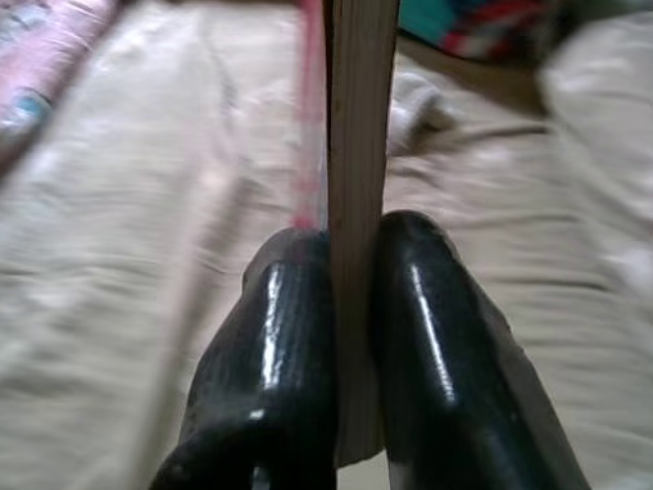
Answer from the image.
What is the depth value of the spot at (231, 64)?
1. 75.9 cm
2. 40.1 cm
1
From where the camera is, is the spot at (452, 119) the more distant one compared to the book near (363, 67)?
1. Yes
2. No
1
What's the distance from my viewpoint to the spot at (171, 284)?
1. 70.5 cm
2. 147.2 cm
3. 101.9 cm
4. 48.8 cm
4
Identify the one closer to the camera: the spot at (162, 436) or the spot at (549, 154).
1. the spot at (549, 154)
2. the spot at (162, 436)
2
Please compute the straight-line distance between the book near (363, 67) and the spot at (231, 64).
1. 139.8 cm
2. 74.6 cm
2
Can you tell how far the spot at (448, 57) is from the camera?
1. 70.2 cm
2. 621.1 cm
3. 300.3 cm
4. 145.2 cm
1
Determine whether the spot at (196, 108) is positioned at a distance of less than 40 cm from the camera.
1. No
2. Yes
1
